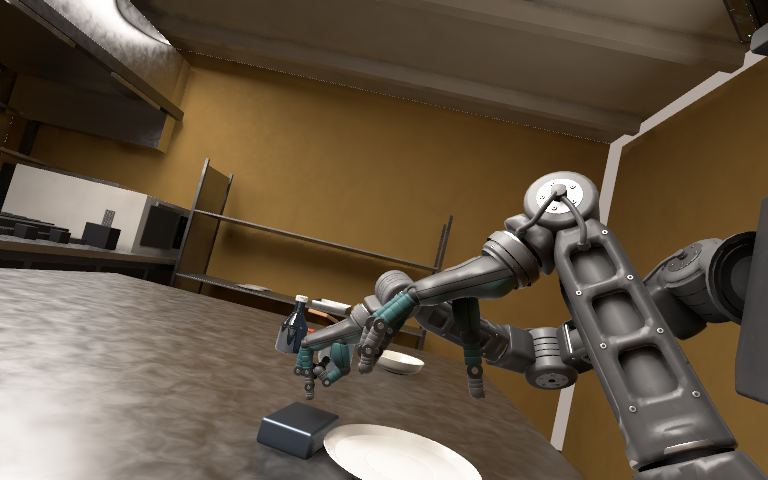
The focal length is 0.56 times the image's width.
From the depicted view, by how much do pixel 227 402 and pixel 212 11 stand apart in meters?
4.078

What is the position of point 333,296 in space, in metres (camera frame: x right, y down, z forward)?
(-0.524, 0.586, 4.583)

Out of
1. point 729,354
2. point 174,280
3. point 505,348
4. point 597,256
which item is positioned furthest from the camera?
point 174,280

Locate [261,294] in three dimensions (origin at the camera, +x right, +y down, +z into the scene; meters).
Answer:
(-1.095, 0.487, 3.946)

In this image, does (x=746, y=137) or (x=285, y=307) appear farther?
(x=285, y=307)

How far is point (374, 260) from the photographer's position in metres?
4.606

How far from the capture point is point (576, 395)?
4.313 metres

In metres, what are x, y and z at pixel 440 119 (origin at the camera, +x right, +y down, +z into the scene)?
(0.606, -1.292, 4.734)

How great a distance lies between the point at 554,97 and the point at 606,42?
1.139m

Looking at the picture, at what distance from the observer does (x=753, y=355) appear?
1.734ft

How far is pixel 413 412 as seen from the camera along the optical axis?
1.065 metres

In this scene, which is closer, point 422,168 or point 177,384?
point 177,384

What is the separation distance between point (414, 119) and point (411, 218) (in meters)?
1.075

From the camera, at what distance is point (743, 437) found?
230.2 cm

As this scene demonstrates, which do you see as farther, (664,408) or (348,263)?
(348,263)

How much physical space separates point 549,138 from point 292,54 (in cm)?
274.2

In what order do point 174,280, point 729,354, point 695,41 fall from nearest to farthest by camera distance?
point 729,354 → point 695,41 → point 174,280

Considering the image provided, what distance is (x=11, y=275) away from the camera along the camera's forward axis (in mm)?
1542

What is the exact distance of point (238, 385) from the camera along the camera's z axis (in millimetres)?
944

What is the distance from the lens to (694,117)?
344.1 cm

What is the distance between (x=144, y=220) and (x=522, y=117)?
3.710 metres

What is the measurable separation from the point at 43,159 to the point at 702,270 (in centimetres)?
602.3

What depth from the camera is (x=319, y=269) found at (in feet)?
15.148
